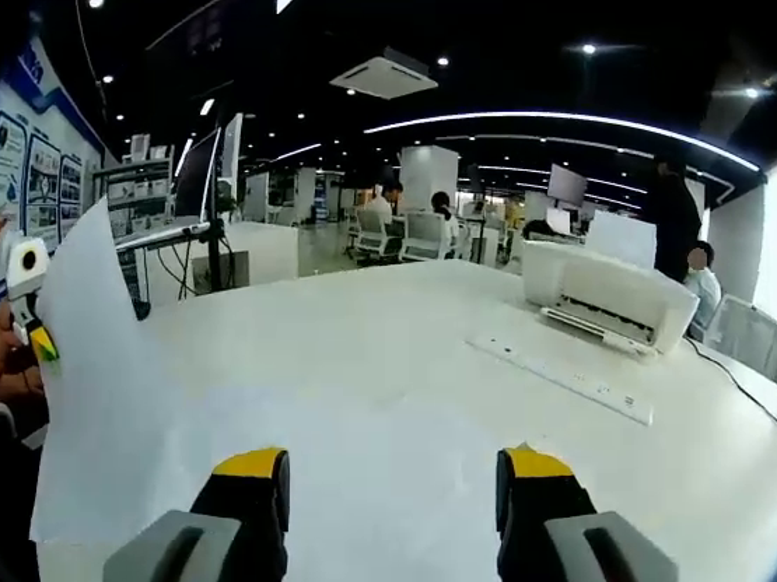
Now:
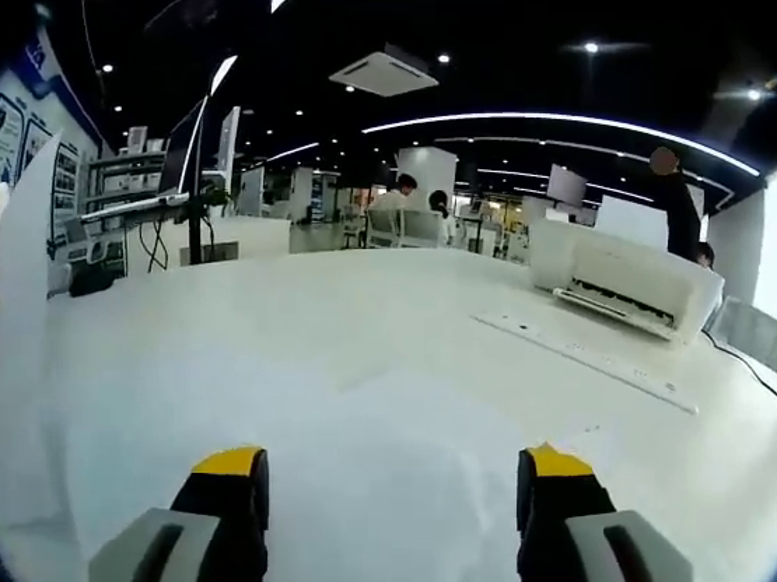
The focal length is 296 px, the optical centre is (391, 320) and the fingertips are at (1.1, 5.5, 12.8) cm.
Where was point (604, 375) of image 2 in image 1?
[570, 393]
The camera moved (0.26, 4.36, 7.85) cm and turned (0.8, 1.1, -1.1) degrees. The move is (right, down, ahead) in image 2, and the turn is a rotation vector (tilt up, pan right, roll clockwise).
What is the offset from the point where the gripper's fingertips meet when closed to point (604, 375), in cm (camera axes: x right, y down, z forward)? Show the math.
In image 1: (570, 393)
Lens distortion: too large to triangulate
Estimated depth ~ 23.1 cm
Right of the camera ~ 20.8 cm
Down from the camera ~ 5.4 cm
Offset = (right, down, depth) - fingertips = (20.8, 5.4, 23.1) - (1.1, 5.5, 12.8) = (19.7, -0.1, 10.3) cm
Would the fingertips close on that exact spot? no
